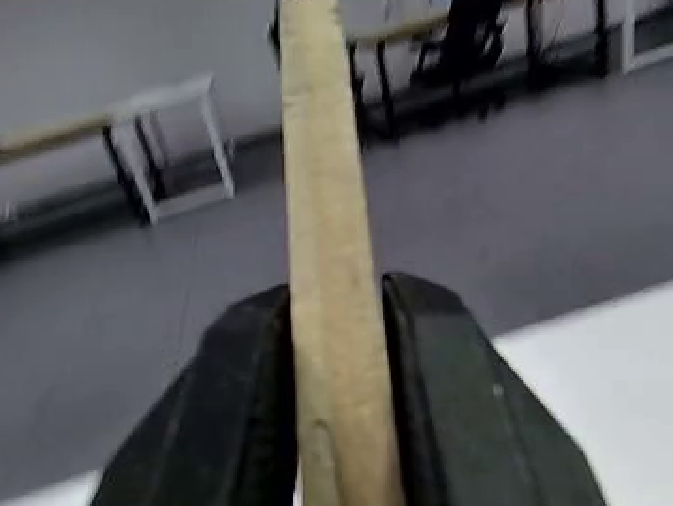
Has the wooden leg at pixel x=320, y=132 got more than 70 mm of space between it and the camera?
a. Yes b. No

a

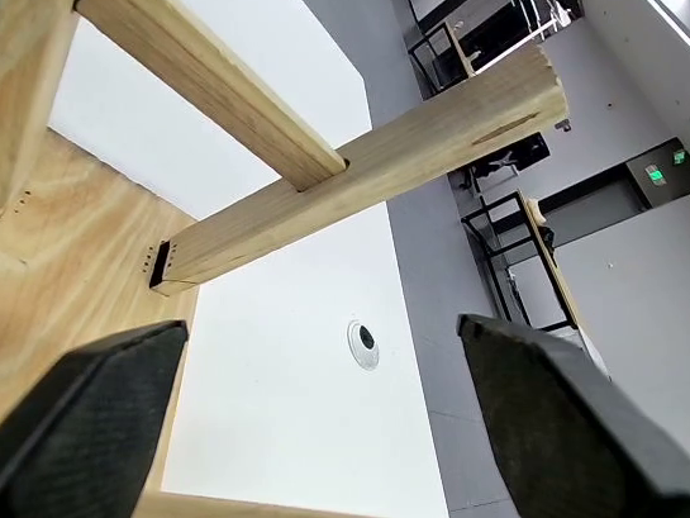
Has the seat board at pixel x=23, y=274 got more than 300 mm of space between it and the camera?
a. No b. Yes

a

